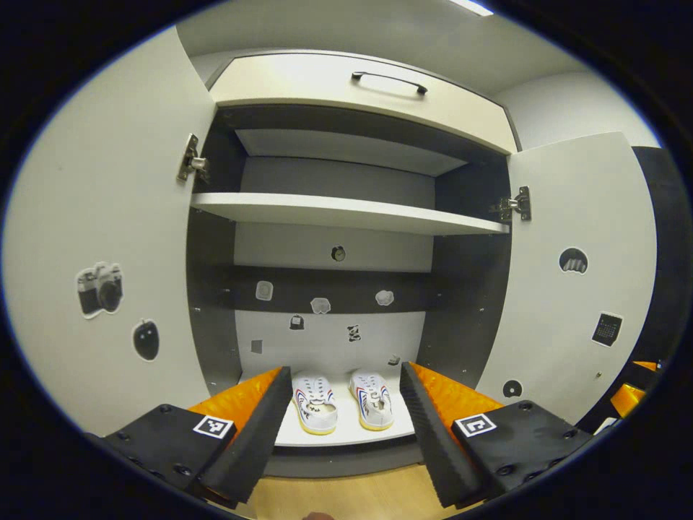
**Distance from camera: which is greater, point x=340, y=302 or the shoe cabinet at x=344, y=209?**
Looks like point x=340, y=302.

